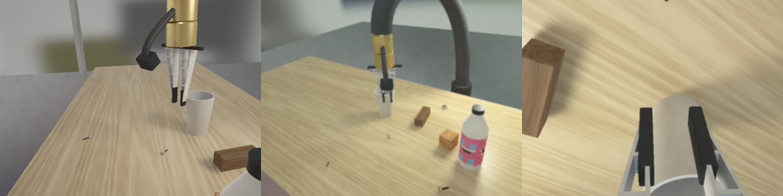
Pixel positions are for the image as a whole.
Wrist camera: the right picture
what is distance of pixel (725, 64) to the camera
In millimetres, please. It's 244 mm away.
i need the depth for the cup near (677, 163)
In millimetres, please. Around 183 mm.
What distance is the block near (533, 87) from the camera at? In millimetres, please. Estimated at 217 mm.
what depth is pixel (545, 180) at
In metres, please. Pixel (545, 180) sits about 0.344 m away.
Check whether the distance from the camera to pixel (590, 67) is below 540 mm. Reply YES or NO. YES
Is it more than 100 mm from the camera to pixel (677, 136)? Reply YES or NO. YES
